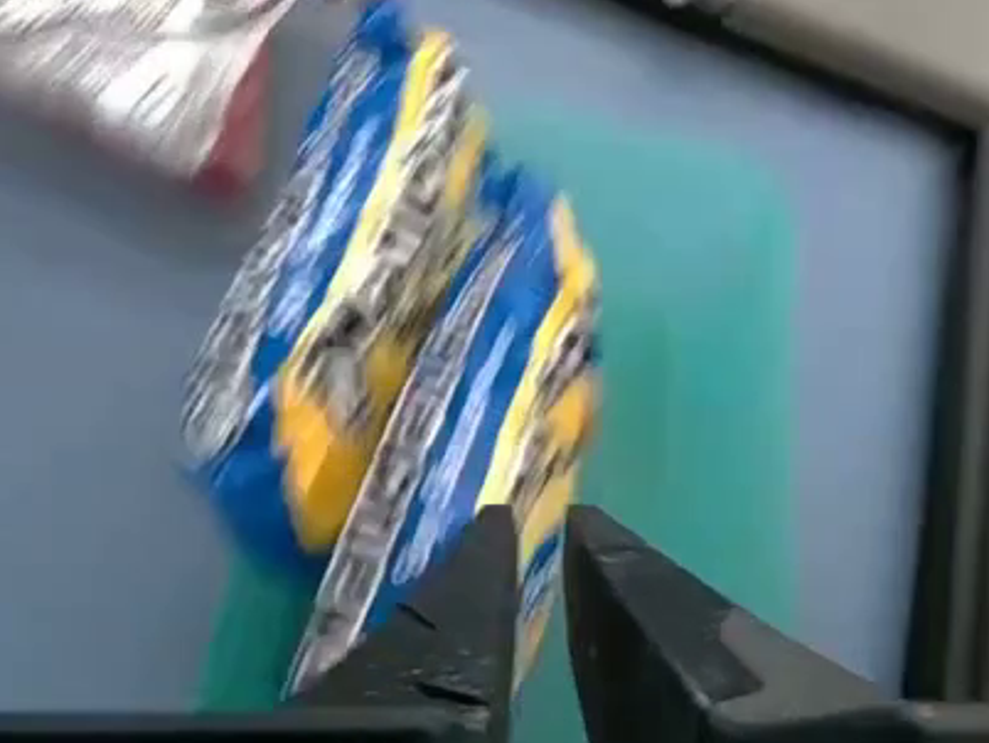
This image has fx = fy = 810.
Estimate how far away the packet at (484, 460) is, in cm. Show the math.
True size: about 3.9 cm
Edge pixels: (388, 426), (571, 492)
Apparent size = sqrt((571 - 388)^2 + (492 - 426)^2) = 195 px
Depth = focal length * true size / apparent size = 810 * 3.9 / 195 = 16.2 cm
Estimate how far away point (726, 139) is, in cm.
31.8
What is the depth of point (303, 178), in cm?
16.5
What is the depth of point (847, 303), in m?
0.302
